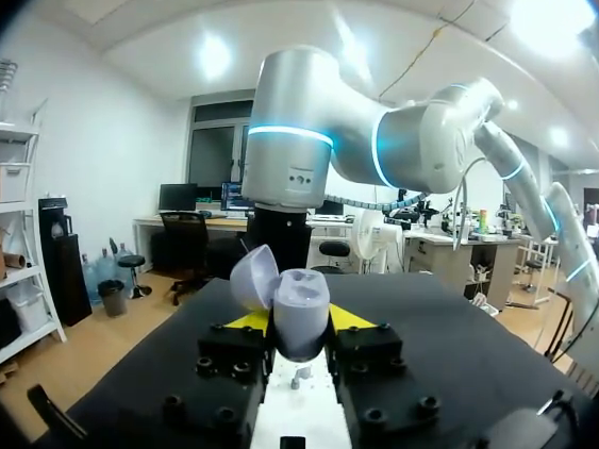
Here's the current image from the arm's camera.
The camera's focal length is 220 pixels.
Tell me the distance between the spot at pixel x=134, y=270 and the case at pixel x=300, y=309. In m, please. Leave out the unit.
2.38
